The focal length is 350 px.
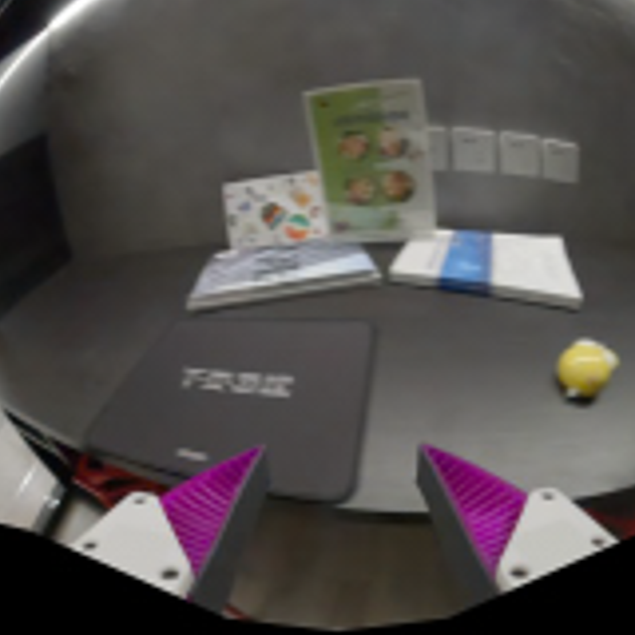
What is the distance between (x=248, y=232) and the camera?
28.41 inches

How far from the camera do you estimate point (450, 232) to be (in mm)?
642

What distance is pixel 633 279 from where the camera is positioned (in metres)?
0.46

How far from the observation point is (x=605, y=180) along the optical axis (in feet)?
1.73

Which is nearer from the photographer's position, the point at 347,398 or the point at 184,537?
the point at 184,537

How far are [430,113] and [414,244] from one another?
0.28m

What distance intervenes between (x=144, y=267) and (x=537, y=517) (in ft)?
2.77

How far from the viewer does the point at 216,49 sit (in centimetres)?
57.4

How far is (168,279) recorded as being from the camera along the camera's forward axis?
659 millimetres

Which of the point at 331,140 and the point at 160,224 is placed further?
the point at 160,224

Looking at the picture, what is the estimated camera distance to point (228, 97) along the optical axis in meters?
0.63

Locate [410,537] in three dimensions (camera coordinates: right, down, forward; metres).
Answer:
(0.320, 0.788, 1.024)

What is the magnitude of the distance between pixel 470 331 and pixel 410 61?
1.764 feet

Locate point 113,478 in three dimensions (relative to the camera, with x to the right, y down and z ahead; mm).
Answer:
(-412, 317, 544)

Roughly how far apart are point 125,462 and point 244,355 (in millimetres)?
190

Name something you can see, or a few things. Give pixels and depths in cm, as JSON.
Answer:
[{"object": "upright leaflet", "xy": [371, 152], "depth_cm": 57.8}, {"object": "dark grey table", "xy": [450, 371], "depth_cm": 34.6}, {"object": "small yellow mouse", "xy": [589, 367], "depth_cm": 26.5}, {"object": "dark closed laptop", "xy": [236, 394], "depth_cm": 34.8}, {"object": "open booklet", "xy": [283, 271], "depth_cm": 58.4}]

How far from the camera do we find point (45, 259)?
838mm

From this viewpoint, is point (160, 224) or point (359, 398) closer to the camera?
point (359, 398)
